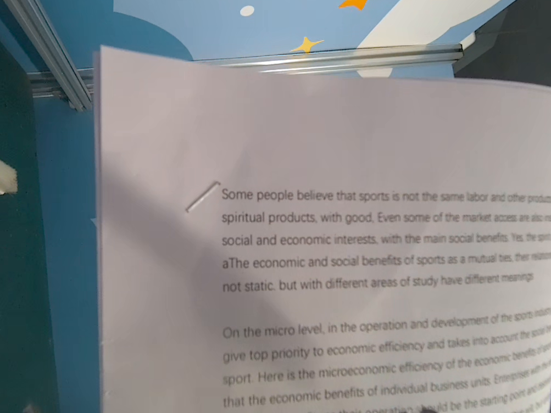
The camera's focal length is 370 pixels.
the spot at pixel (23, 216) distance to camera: 21 inches
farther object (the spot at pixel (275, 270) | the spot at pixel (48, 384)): the spot at pixel (48, 384)
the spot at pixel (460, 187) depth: 7 inches
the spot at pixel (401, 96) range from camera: 6 inches
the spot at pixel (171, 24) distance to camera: 24 inches
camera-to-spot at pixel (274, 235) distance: 6 inches
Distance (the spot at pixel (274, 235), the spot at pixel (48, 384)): 24 inches
